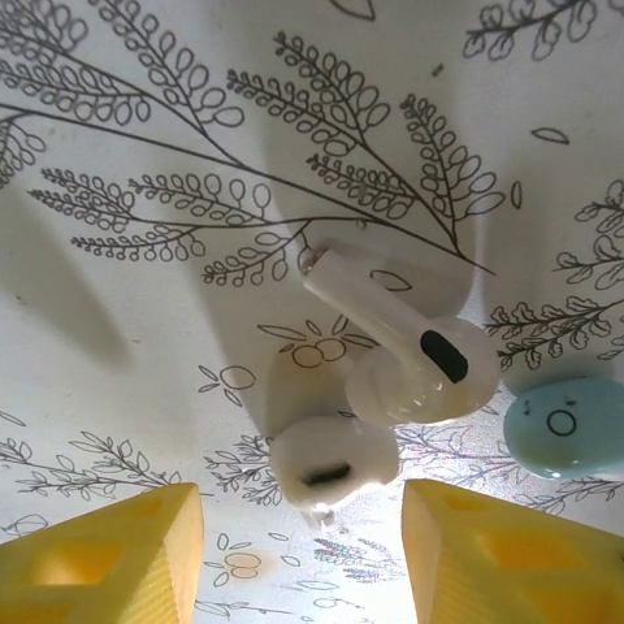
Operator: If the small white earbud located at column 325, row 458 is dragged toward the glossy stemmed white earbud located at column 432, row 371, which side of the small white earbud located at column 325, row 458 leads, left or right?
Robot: right
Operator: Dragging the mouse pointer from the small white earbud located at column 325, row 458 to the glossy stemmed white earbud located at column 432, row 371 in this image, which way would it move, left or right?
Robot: right
